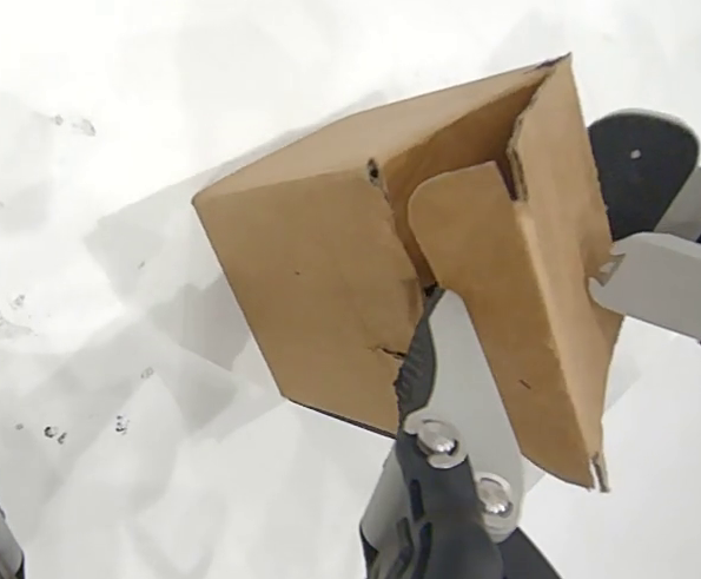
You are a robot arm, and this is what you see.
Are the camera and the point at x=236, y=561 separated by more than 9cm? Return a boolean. true
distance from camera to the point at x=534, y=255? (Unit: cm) That's 12cm.
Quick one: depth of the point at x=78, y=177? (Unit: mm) Depth: 151mm.
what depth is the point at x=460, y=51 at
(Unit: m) The point at x=460, y=51 sits about 0.26m away.
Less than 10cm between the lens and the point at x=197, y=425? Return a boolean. false
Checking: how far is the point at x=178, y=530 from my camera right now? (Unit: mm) Somewhere near 181mm.
